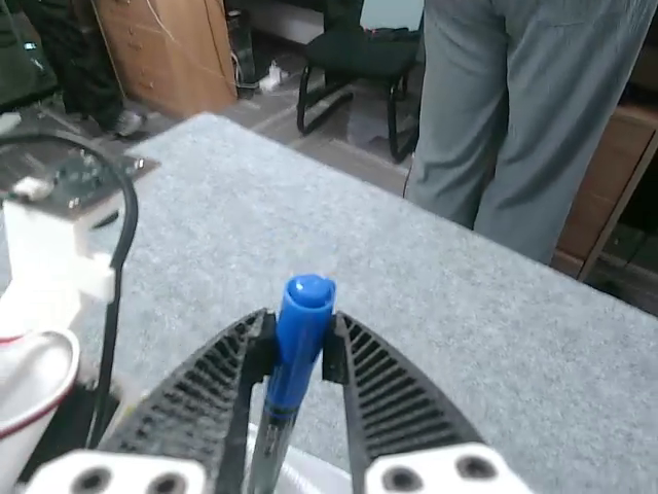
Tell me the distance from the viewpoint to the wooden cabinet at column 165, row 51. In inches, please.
67.2 inches
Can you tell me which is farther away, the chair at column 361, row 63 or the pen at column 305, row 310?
the chair
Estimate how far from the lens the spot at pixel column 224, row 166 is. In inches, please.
23.6 inches
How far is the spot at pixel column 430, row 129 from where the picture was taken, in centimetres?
79.7 centimetres
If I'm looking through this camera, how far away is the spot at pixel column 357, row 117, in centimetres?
183.2 centimetres
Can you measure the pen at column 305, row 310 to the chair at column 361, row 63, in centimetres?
144.6 centimetres
